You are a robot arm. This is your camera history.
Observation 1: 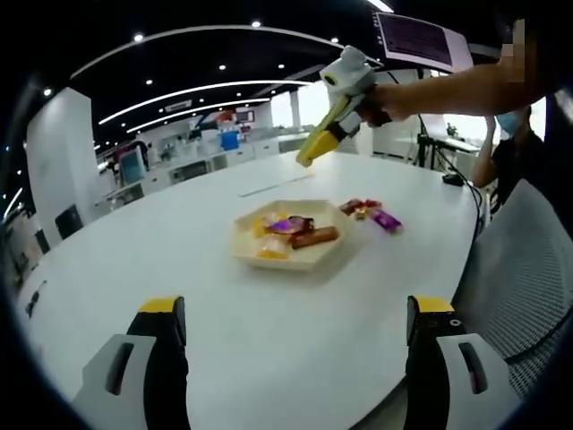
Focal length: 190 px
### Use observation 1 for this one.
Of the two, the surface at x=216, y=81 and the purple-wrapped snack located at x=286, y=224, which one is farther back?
The surface at x=216, y=81

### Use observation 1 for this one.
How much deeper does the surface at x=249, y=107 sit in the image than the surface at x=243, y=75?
178.8 cm

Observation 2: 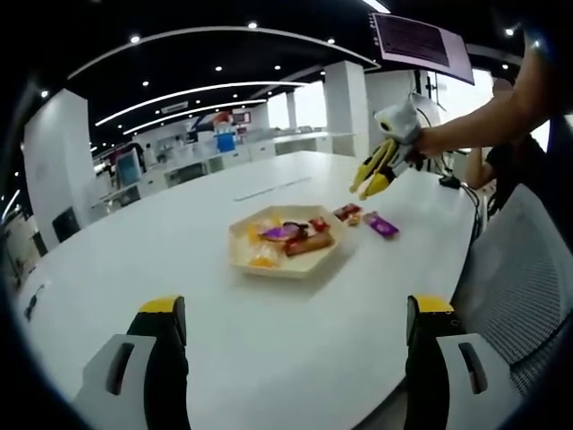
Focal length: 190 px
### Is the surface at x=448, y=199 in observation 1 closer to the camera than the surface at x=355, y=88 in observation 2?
Yes

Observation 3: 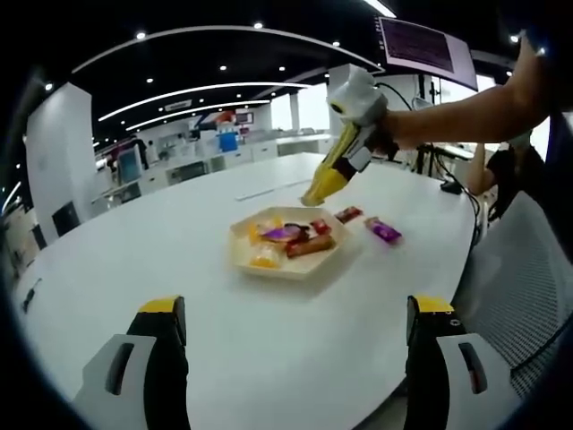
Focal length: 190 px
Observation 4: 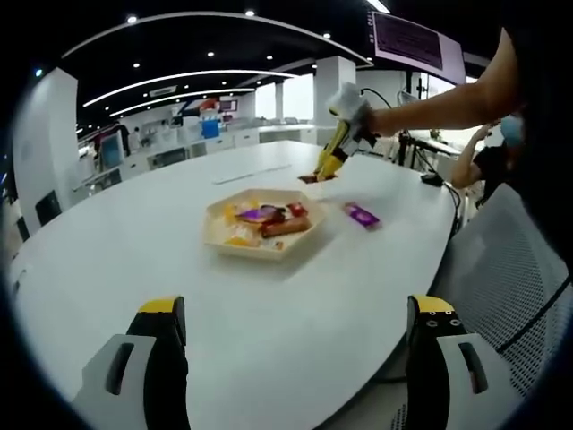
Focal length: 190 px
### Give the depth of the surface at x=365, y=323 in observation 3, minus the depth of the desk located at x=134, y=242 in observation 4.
-10.0 cm

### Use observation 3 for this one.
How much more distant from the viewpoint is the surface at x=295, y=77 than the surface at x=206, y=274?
419.9 cm

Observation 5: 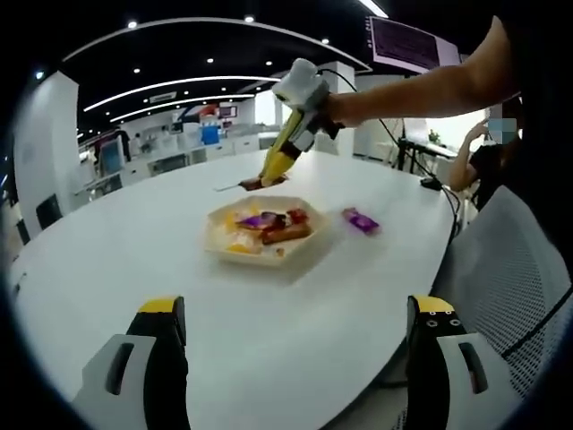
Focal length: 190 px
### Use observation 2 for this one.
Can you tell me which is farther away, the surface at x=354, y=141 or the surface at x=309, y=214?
The surface at x=354, y=141

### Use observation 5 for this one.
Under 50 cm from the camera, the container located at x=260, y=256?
Yes

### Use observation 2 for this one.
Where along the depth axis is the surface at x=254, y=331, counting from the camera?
18.9 cm

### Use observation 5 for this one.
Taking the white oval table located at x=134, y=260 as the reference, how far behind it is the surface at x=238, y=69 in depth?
360.0 cm

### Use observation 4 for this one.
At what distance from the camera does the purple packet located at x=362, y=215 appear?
34.9 cm

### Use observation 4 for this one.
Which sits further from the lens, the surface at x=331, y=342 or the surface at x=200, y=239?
The surface at x=200, y=239

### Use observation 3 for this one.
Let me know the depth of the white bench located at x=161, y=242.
38.1 cm

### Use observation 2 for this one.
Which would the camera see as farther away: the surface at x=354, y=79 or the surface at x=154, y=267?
The surface at x=354, y=79

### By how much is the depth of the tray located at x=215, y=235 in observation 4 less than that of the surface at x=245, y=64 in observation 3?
303.3 cm

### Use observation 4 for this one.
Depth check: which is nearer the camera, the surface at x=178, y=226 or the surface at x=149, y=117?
The surface at x=178, y=226

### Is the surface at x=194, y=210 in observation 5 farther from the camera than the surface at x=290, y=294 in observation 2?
Yes

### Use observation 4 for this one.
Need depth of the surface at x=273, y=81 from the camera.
519.7 cm

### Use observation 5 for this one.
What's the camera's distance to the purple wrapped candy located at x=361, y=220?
35.3 cm

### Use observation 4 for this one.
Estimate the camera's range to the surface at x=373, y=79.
355.9 cm

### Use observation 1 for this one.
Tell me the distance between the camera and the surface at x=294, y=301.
22.1 cm

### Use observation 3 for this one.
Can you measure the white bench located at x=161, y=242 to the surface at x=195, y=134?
668.3 cm

